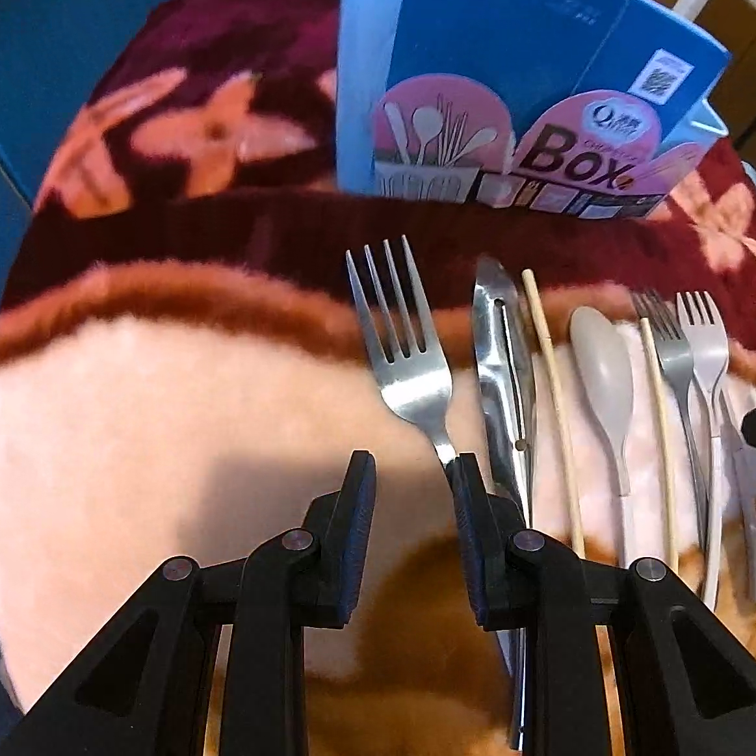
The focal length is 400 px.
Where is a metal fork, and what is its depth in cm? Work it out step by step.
Position in the image: (413, 376)
Edges: (372, 370), (441, 348)
Apparent size = √((441 - 372)² + (370 - 348)²) = 72 px
Physical size ≈ 2.5 cm
Distance = focal length × physical size / apparent size = 400 × 2.5 / 72 = 13.9 cm
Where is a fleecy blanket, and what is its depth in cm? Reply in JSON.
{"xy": [179, 382], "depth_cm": 12.5}
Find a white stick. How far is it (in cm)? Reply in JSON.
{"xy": [529, 277], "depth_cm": 15.8}
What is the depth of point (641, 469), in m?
0.145
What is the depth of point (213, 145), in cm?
17.0
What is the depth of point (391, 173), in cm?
15.4
